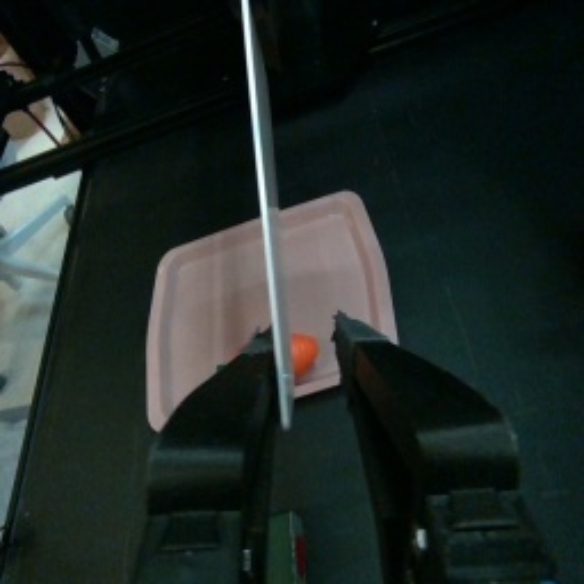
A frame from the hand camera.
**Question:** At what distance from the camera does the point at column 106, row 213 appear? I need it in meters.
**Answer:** I'd estimate 0.467 m.

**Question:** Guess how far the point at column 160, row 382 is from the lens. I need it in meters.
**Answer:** That's 0.330 m.

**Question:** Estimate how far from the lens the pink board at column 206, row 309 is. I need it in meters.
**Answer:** Its depth is about 0.360 m.

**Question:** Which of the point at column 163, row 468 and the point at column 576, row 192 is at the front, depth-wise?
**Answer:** The point at column 163, row 468 is closer.

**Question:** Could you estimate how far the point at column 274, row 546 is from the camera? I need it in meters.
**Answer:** Depth: 0.226 m.

